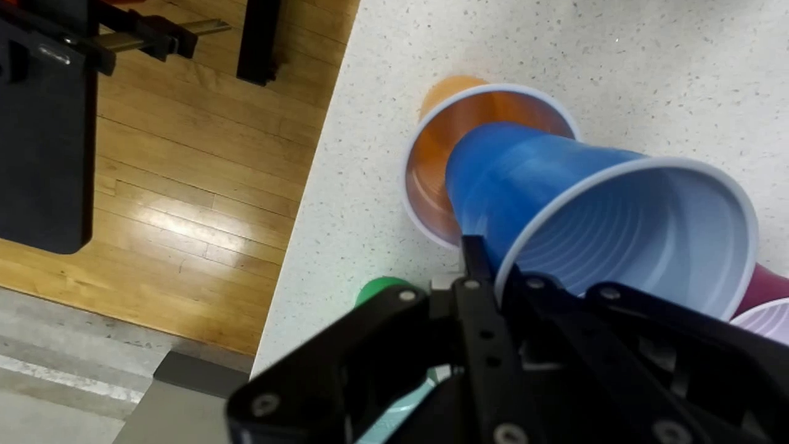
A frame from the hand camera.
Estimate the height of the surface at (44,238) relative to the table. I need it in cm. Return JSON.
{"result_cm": 0.0}
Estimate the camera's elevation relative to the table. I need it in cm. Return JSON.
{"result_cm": 33.3}
